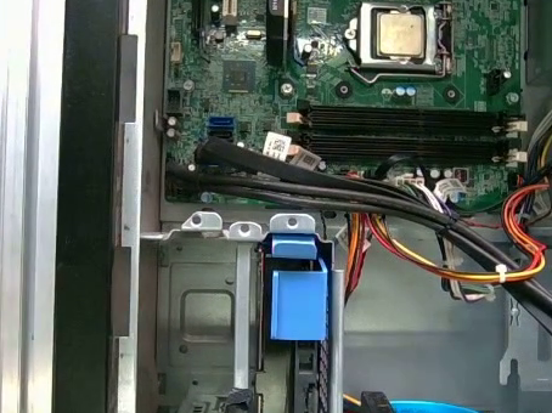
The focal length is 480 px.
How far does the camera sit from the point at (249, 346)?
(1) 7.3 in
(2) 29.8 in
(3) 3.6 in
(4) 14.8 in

1

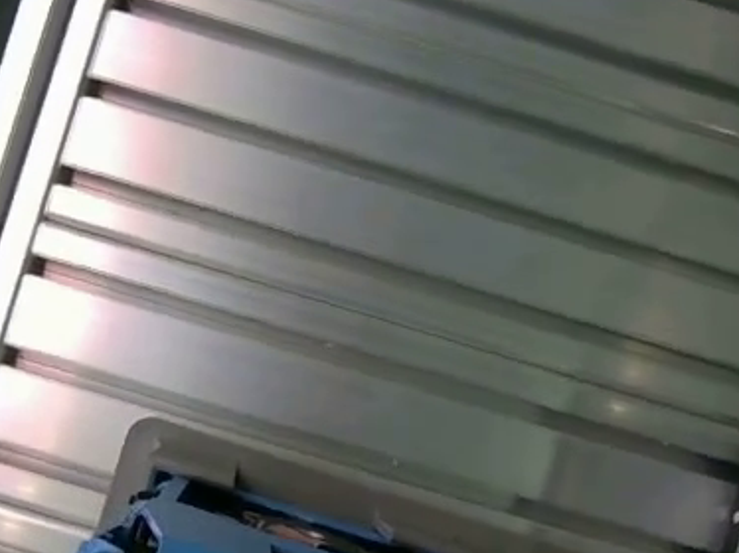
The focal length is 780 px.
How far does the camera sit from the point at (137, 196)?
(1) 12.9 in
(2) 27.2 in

1

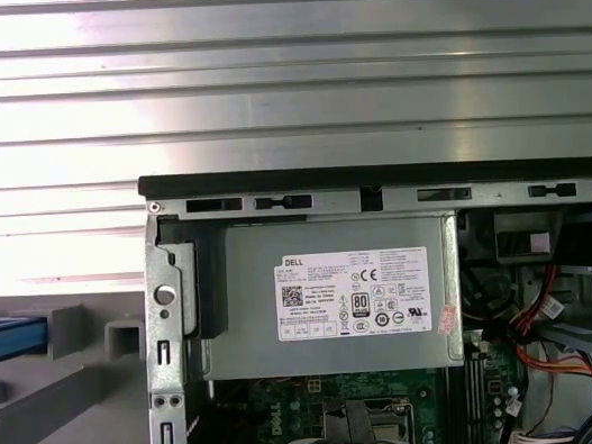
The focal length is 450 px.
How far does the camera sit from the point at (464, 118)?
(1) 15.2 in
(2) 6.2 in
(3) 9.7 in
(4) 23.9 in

1

